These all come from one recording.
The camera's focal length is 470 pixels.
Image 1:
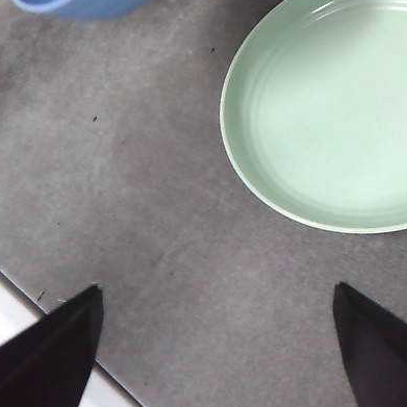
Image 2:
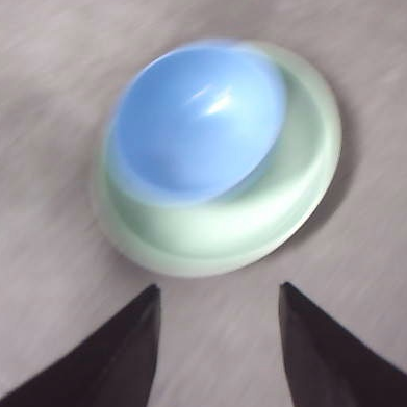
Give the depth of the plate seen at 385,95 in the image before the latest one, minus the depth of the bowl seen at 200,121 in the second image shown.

-3.0 inches.

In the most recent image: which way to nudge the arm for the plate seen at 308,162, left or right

Right.

